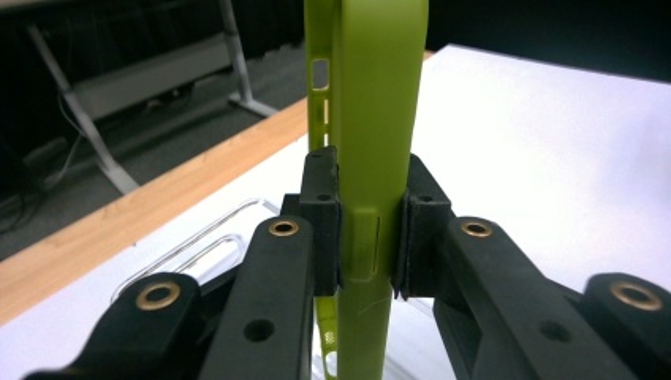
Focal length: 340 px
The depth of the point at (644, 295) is 6 cm.
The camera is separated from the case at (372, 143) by 8 cm.
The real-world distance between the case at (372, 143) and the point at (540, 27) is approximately 95 cm.
